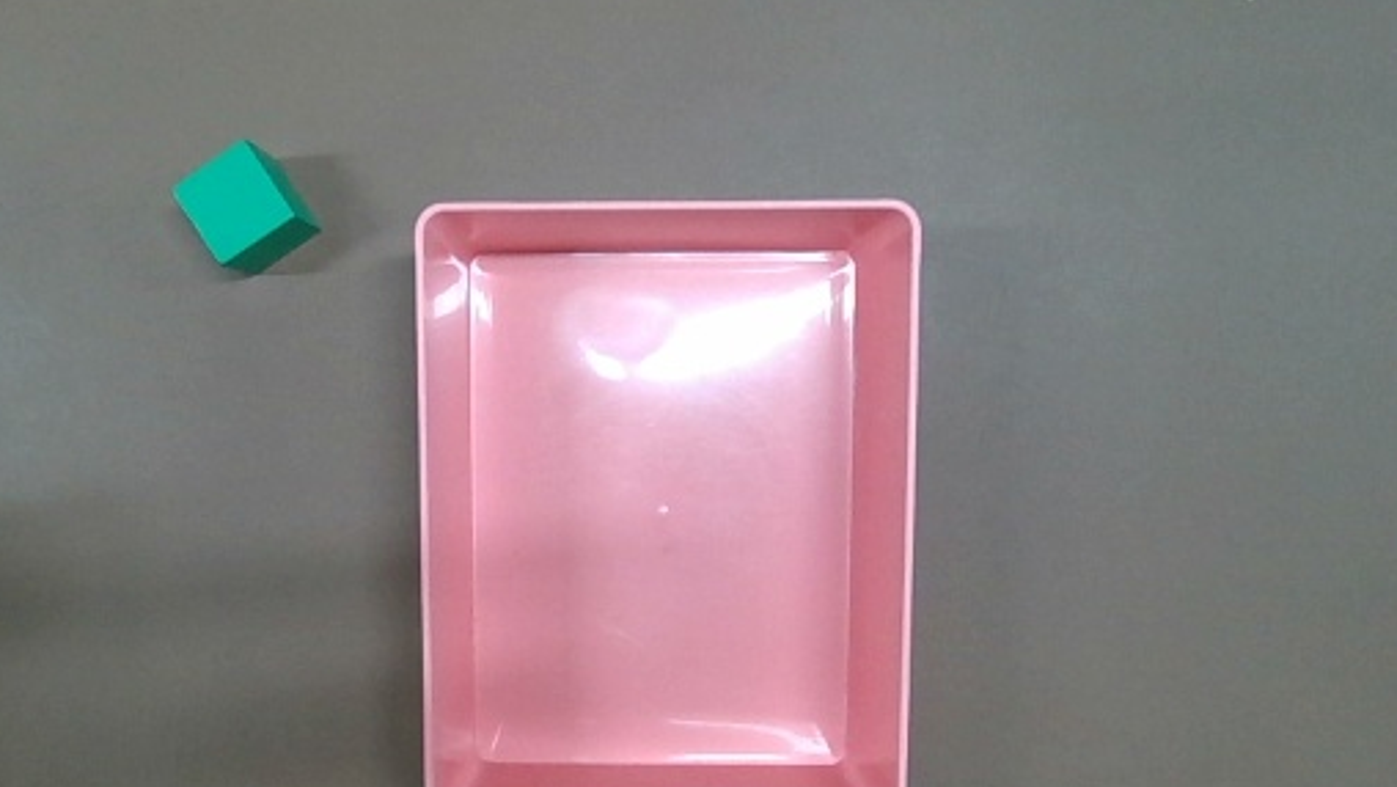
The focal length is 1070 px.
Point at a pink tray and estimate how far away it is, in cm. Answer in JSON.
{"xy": [884, 521], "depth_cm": 55.1}
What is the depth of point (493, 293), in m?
0.608
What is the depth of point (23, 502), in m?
0.628
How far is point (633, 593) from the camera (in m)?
0.622
